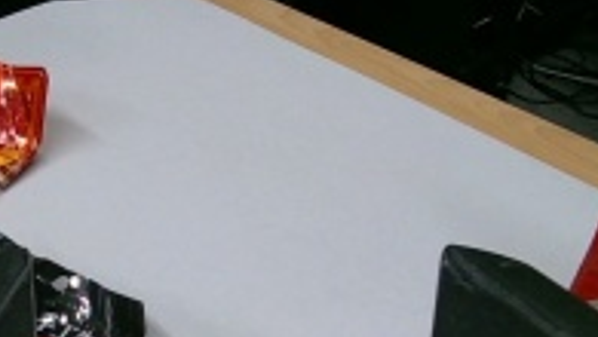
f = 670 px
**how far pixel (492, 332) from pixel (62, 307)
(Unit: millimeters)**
~253 millimetres

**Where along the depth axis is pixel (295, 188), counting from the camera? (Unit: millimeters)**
~406 millimetres

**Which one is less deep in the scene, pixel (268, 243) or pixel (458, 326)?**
pixel (458, 326)

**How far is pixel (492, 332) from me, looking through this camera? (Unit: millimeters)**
~88 millimetres

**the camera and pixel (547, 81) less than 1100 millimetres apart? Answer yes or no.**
no

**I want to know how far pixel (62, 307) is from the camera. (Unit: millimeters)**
~298 millimetres

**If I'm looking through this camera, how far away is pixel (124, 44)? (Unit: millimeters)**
~549 millimetres

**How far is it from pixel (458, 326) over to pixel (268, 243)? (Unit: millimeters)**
~271 millimetres

